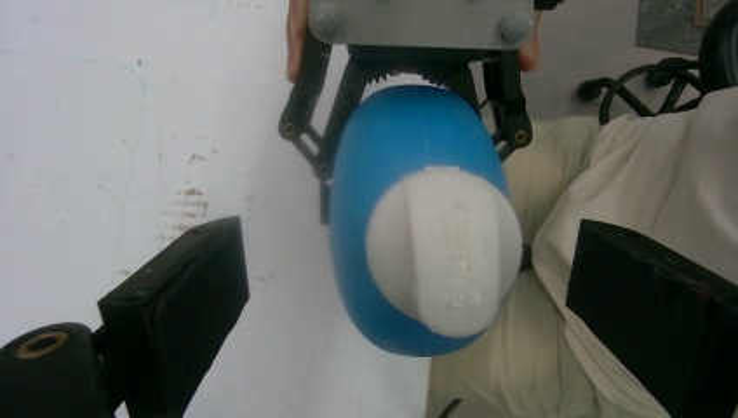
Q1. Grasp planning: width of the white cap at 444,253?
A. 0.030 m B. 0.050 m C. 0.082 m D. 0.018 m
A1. A

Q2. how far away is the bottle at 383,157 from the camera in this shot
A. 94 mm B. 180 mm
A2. A

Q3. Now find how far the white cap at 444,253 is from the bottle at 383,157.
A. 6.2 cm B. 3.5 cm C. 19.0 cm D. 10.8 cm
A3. B

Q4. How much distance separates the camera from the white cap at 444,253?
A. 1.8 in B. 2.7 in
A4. B

